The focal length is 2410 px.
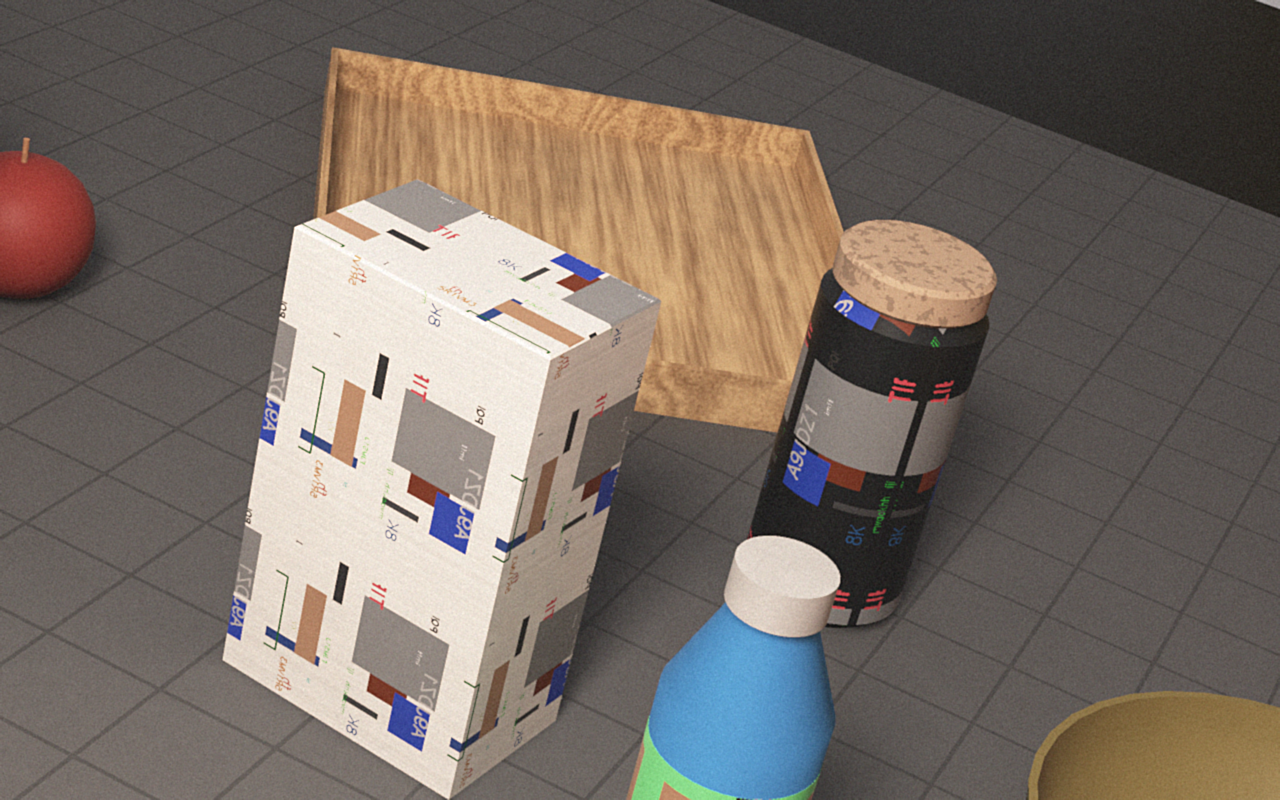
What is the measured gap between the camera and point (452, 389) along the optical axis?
73.1cm

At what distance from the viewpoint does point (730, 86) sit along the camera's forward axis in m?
1.398

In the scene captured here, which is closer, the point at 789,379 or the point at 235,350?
the point at 235,350

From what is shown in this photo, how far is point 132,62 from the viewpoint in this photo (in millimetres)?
1241

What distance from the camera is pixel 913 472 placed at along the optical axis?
89.0 cm

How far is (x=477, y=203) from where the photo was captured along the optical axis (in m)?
1.179

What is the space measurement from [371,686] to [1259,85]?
4.109 meters

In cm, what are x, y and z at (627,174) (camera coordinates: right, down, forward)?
(-0.6, -11.7, 124.9)

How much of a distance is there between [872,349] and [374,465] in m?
0.201

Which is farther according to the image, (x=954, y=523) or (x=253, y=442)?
(x=954, y=523)

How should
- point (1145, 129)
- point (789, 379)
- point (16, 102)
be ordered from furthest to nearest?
point (1145, 129)
point (16, 102)
point (789, 379)

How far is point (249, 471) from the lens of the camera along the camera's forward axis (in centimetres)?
93.2

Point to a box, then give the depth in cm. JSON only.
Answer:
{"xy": [433, 478], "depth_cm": 74.6}

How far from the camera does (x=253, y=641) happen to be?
0.813 m

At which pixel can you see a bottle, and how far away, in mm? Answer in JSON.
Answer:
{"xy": [748, 687], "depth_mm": 664}

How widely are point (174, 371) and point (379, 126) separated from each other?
0.935ft

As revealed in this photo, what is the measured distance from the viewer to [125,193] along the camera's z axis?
3.649 feet

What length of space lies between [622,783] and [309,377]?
17.7 centimetres

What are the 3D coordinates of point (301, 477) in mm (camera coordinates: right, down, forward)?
(-109, 25, 777)
